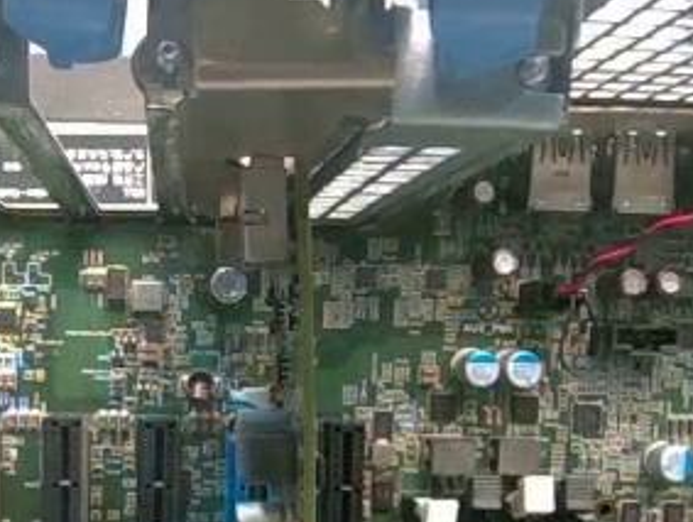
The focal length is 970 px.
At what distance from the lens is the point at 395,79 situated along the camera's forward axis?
11.4 centimetres

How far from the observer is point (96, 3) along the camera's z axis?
98mm

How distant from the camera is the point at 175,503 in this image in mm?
204

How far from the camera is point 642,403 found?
23.1 cm

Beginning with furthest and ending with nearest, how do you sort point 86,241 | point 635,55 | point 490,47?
point 86,241
point 635,55
point 490,47

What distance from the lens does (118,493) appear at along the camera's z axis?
0.685 ft

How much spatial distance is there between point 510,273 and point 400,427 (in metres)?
0.043

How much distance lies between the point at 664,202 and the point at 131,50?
0.142 meters

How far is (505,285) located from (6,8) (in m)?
0.151

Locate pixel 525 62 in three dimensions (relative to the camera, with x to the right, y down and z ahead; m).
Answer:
(0.019, -0.021, 0.115)

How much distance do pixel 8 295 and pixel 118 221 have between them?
29 mm

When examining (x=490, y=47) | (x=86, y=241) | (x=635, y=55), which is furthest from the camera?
(x=86, y=241)

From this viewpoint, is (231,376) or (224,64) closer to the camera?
(224,64)

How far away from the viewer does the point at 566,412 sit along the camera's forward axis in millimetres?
227

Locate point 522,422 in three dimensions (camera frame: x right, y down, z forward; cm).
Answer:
(4.0, 3.7, 22.5)

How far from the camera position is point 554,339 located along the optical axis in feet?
0.748

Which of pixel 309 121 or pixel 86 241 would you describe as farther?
pixel 86 241

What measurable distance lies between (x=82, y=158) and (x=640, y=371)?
0.141m

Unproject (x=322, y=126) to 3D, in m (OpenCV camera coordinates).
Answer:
(-0.003, -0.016, 0.123)

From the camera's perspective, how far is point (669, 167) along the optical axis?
0.219 meters

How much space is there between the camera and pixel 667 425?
0.231 m

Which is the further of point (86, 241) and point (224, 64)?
point (86, 241)
